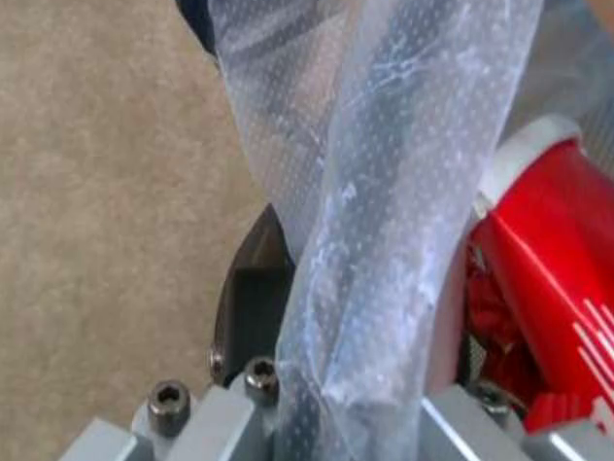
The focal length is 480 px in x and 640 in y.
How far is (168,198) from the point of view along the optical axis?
50.0cm

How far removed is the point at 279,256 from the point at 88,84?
19.44 inches

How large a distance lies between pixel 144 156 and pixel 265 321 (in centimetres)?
43.7

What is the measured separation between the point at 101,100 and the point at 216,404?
521 millimetres

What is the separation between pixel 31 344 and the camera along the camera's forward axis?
412 millimetres

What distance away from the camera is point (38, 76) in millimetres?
533

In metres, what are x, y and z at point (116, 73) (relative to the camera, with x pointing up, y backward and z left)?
(0.143, -0.555, 0.231)

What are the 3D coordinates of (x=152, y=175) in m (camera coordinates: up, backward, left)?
(0.045, -0.508, 0.171)

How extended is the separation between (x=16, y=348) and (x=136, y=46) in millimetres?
311

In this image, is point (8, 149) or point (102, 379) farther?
point (8, 149)

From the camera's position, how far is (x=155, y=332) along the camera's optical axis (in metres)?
0.439

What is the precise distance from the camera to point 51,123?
511mm

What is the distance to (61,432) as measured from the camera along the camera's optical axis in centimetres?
38.7

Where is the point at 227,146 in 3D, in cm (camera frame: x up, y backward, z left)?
(7.2, -54.0, 9.2)

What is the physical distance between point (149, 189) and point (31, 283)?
0.139 m

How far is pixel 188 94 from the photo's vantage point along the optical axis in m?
0.561

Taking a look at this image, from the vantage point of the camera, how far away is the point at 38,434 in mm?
384

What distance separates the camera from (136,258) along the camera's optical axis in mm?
466

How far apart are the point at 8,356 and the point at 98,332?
3.28 inches
